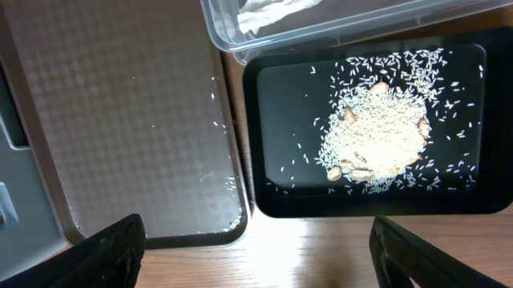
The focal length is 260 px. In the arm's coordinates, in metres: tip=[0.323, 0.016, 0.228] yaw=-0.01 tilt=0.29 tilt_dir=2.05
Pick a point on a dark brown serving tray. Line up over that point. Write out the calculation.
Dark brown serving tray: pixel (111, 62)
Going straight down, the gripper lands at: (281, 137)
Error right in the picture ≈ -0.223 m
Error up in the picture ≈ 0.095 m
Picture right, in the arm's axes = (cos(yaw), sin(yaw)) = (cos(-0.01), sin(-0.01)) = (1.000, -0.010)
Picture up, in the arm's axes = (-sin(yaw), cos(yaw)) = (0.010, 1.000)
Move = error right × picture right + error up × picture up = -0.223 × (1.000, -0.010) + 0.095 × (0.010, 1.000) = (-0.222, 0.097) m
New position = tip + move = (0.323, 0.016) + (-0.222, 0.097) = (0.101, 0.113) m
Length of the move = √((-0.222)² + 0.097²) = 0.242 m
Lined up before moving (within 0.02 m)? 0.242 ≥ 0.02, so no
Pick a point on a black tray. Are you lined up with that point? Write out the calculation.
Black tray: pixel (483, 198)
Going straight down, the gripper lands at: (281, 137)
Error right in the picture ≈ 0.233 m
Error up in the picture ≈ -0.064 m
Picture right, in the arm's axes = (cos(yaw), sin(yaw)) = (cos(-0.01), sin(-0.01)) = (1.000, -0.010)
Picture up, in the arm's axes = (-sin(yaw), cos(yaw)) = (0.010, 1.000)
Move = error right × picture right + error up × picture up = 0.233 × (1.000, -0.010) + (-0.064) × (0.010, 1.000) = (0.232, -0.066) m
New position = tip + move = (0.323, 0.016) + (0.232, -0.066) = (0.555, -0.050) m
Length of the move = √(0.232² + (-0.066)²) = 0.241 m
Lined up (within 0.02 m)? 0.241 ≥ 0.02, so no
